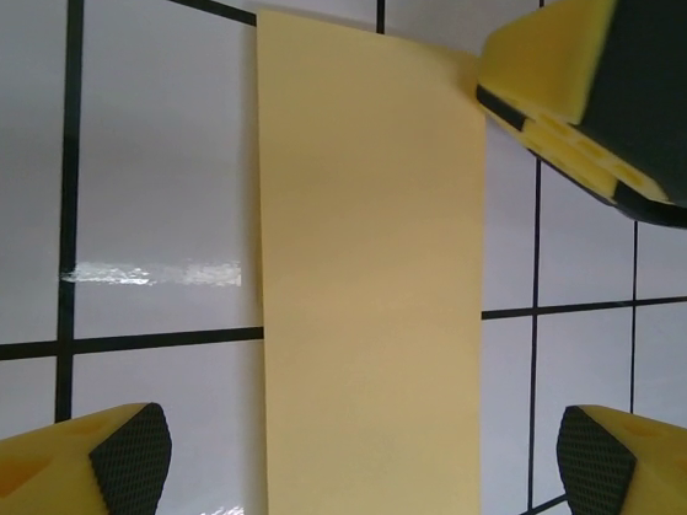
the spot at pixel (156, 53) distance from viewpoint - 0.138 meters
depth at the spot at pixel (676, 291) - 0.323 meters
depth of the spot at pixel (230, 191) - 0.151 meters
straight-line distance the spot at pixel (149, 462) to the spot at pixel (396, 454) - 0.122 meters
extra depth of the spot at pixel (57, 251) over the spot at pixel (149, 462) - 0.037 meters
